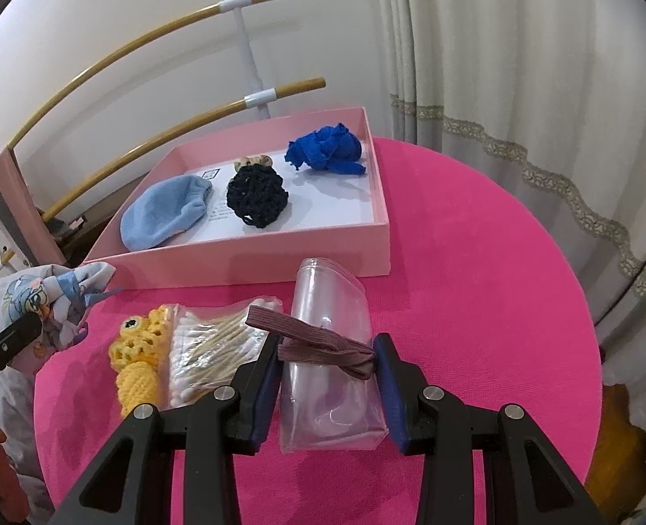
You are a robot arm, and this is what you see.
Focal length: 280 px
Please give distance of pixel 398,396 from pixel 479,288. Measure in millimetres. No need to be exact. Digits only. 108
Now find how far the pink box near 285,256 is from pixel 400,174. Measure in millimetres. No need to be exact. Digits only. 148
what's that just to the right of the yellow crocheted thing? it's a clear plastic bag full of cotton swabs.
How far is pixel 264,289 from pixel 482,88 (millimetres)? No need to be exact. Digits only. 993
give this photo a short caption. a robot gripper at work over a pink table of soft odds and ends.
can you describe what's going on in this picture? a black two-fingered gripper is reaching over a round table with a bright pink cover, with a clear plastic container with a brownish band around it between its fingers. a pink box holding a few soft fabric items sits at the back of the table, and a bag of cotton swabs and a yellow crocheted item lie nearby. pale curtains hang on the right, and part of a person seems to be at the left edge.
